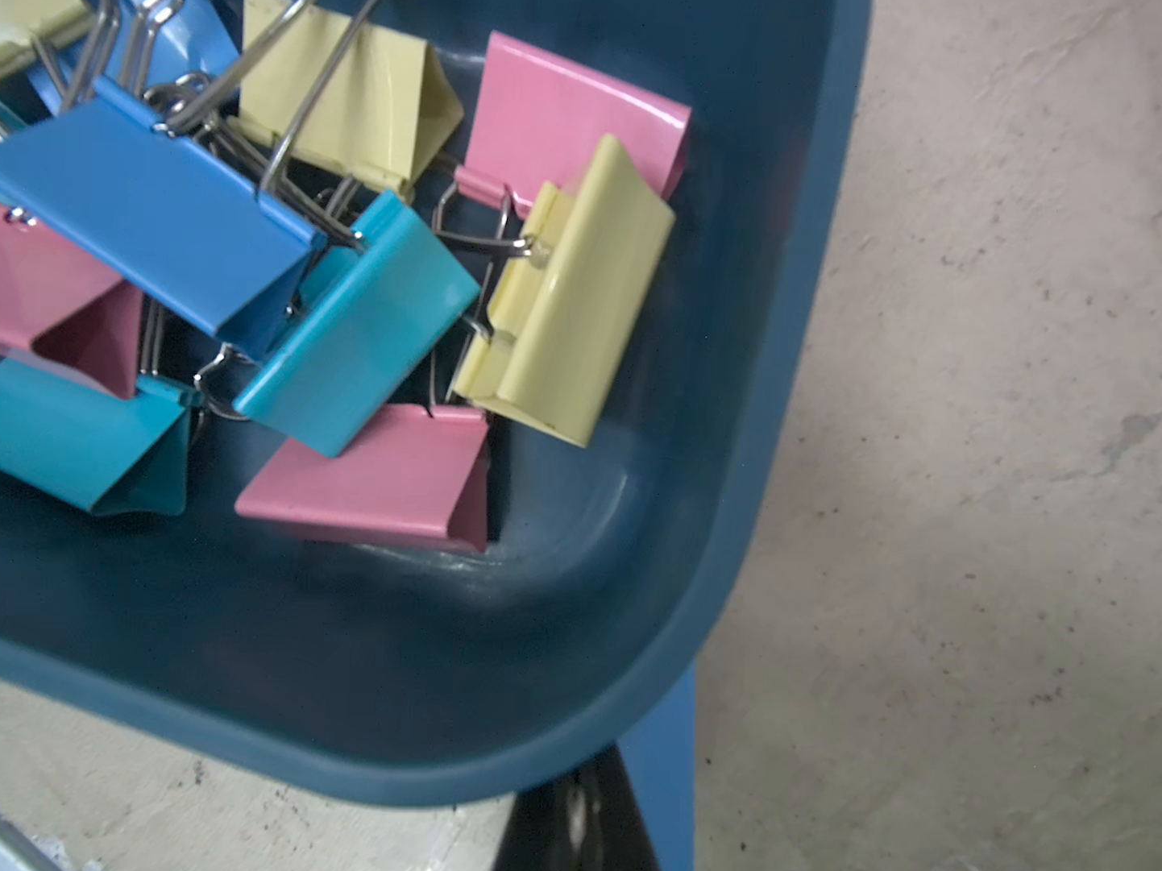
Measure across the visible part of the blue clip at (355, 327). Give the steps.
Real span ~ 5.1 cm
Edges: (270, 425), (435, 237)
Span in pixels = sqrt((435 - 270)**2 + (425 - 237)**2) = 250 px
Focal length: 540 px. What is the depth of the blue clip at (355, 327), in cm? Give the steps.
Distance = focal length * real span / span in pixels = 540 * 5.1 / 250 = 11.0 cm
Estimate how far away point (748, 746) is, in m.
0.131
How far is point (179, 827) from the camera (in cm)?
13.9
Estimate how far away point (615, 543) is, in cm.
13.3
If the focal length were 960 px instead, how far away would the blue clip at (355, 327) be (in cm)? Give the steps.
Distance = focal length * real span / span in pixels = 960 * 5.1 / 250 = 19.6 cm
